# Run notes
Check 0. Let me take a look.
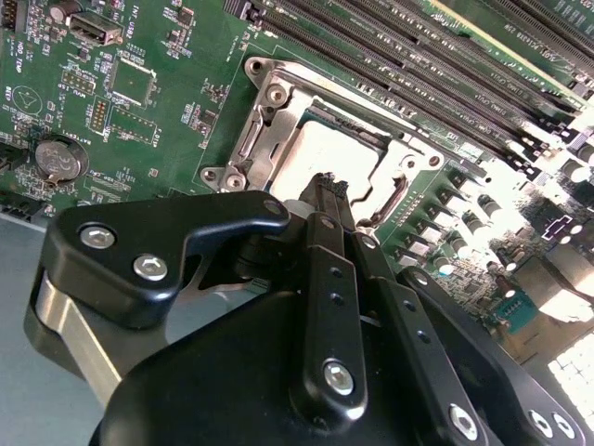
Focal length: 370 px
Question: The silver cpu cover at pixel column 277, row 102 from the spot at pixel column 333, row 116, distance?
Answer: Somewhere around 2.6 cm.

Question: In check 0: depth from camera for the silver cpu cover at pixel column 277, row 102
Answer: Approximately 15.5 cm.

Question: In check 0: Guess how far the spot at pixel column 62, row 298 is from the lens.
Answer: I'd say 7.1 cm.

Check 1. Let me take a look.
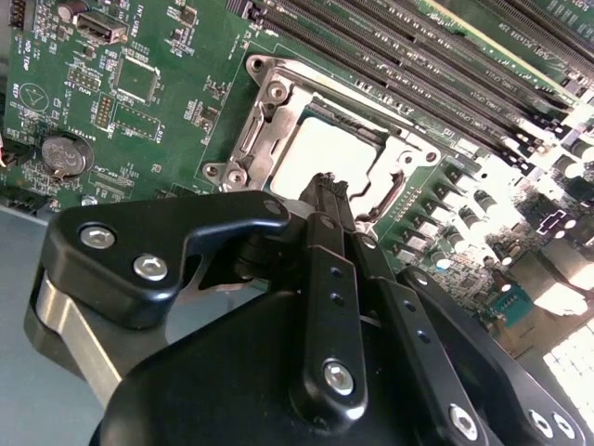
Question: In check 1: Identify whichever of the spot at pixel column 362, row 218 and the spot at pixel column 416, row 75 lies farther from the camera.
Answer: I'd go with the spot at pixel column 362, row 218.

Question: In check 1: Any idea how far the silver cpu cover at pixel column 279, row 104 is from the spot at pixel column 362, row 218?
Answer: My estimate is 7.5 cm.

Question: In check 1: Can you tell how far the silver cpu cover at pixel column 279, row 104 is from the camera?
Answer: Roughly 16.3 cm.

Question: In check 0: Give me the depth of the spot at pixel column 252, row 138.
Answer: The camera is 16.3 cm from the spot at pixel column 252, row 138.

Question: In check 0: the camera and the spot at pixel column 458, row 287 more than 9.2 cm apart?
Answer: yes

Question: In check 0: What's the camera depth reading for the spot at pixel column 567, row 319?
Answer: It's 19.8 cm away.

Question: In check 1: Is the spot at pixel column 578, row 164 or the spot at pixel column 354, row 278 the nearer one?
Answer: I'd say the spot at pixel column 354, row 278.

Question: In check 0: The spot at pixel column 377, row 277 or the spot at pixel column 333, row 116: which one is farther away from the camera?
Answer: The spot at pixel column 333, row 116 is further.

